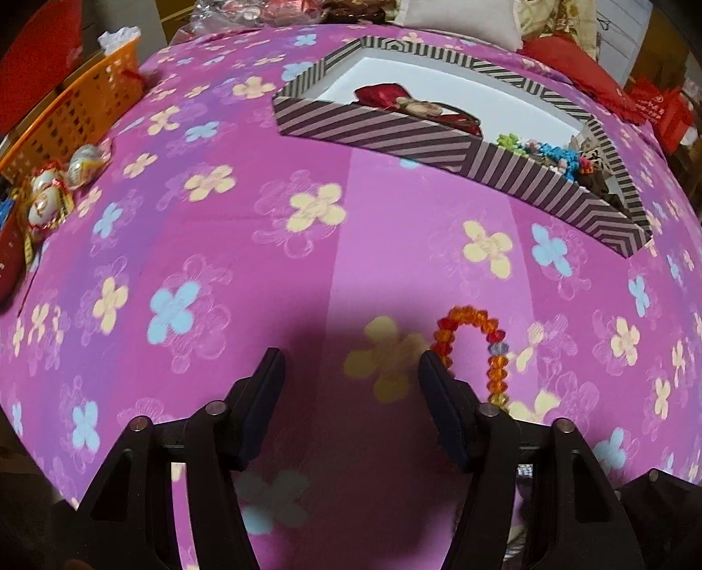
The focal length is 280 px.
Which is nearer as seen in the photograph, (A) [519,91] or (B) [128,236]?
(B) [128,236]

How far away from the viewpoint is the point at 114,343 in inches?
4.91

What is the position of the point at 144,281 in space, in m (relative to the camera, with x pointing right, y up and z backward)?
(-0.133, 0.003, -0.143)

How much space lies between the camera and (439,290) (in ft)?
0.462

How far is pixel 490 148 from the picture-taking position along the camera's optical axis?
146mm

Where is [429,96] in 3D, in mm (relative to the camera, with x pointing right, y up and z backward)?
(82, 198, -234)

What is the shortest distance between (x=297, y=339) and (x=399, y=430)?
0.064 metres

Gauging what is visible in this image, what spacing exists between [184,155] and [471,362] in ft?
0.883

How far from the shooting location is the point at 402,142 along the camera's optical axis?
17.3 cm

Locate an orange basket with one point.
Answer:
(75, 107)

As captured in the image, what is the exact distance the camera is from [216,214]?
0.540 feet

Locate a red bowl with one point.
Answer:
(3, 260)

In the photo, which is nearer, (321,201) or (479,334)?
(479,334)

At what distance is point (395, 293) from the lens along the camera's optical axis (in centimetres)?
14.0

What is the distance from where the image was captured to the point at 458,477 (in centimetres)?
9.9

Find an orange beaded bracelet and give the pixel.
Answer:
(485, 337)

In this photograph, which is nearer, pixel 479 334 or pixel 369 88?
pixel 479 334

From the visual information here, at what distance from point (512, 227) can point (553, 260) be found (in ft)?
0.122

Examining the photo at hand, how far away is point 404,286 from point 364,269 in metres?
0.023

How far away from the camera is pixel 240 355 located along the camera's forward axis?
0.412ft

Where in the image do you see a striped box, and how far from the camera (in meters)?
(399, 130), 0.163 meters
